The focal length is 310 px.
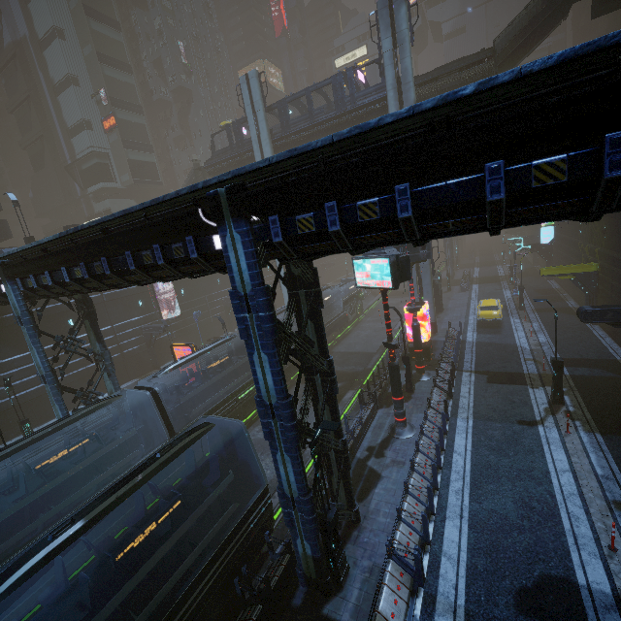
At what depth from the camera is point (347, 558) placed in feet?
34.5

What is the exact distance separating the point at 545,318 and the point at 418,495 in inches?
952

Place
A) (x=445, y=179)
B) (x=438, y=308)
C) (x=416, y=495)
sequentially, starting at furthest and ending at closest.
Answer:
1. (x=438, y=308)
2. (x=416, y=495)
3. (x=445, y=179)

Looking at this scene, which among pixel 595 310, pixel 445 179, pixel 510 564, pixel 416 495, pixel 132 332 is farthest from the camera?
pixel 132 332

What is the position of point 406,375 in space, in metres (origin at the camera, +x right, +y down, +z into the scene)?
(6.06, 4.16, 19.70)

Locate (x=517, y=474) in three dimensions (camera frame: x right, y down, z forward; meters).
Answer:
(8.34, 6.62, 12.50)

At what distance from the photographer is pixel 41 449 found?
21125 millimetres

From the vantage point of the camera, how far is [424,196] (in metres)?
5.20

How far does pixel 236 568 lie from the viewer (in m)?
10.1

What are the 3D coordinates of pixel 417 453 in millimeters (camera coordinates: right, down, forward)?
(4699, 6273, 13609)

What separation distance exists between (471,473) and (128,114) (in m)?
64.4

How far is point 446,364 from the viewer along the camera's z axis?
21594mm

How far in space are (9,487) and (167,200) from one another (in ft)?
42.2

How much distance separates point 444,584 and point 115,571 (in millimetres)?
9306

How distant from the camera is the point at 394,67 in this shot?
971 inches

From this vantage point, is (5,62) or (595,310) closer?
(595,310)

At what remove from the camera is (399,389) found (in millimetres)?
15672

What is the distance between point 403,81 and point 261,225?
2546cm

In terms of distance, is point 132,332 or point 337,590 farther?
point 132,332

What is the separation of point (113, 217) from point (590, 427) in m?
20.6

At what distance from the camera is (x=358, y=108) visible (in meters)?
27.5

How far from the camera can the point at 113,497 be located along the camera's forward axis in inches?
315

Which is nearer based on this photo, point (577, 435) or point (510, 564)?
point (510, 564)
